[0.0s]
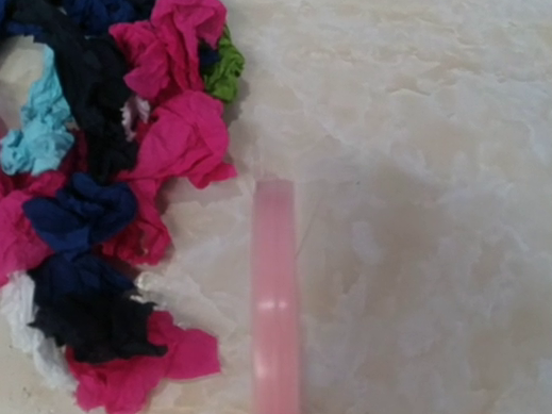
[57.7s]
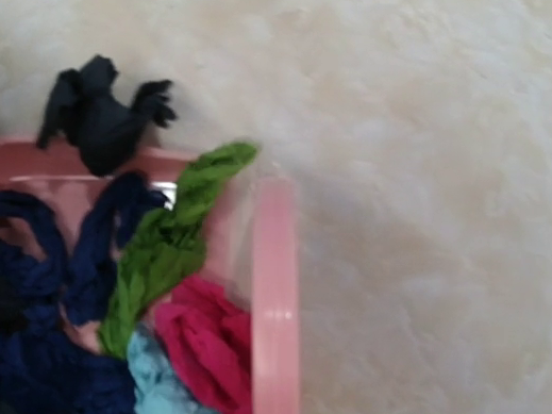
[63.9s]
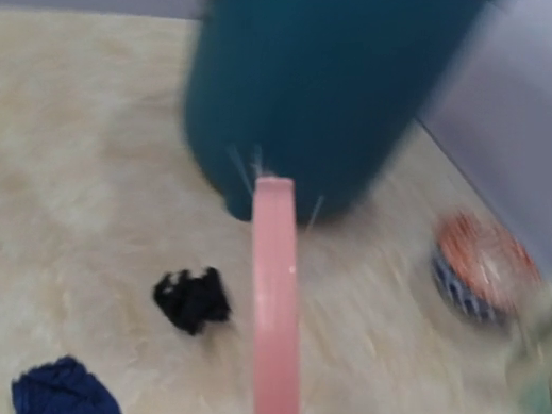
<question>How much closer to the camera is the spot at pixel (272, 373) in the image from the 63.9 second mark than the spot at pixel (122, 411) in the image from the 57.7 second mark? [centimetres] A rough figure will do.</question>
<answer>10 centimeters</answer>
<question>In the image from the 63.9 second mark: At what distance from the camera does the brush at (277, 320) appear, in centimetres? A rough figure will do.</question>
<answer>11 centimeters</answer>
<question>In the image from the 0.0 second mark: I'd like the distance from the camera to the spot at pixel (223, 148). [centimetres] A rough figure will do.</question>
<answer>27 centimeters</answer>
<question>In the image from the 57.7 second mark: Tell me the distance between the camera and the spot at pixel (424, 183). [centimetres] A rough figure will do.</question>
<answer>27 centimeters</answer>
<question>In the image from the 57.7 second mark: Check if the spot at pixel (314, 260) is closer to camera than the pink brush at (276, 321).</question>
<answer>nope</answer>
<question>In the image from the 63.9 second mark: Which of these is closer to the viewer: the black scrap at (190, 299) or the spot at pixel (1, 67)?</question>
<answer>the black scrap at (190, 299)</answer>
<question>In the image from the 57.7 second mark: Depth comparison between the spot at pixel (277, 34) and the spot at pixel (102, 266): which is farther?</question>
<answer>the spot at pixel (277, 34)</answer>
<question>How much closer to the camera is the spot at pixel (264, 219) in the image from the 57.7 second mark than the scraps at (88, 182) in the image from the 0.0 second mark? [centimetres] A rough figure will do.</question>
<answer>12 centimeters</answer>
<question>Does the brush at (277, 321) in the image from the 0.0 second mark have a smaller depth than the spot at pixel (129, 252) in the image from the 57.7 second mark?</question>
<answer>yep</answer>
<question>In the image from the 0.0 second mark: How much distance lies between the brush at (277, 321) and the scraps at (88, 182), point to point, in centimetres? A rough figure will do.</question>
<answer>17 centimeters</answer>
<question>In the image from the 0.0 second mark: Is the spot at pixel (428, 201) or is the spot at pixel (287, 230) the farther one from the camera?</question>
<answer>the spot at pixel (428, 201)</answer>
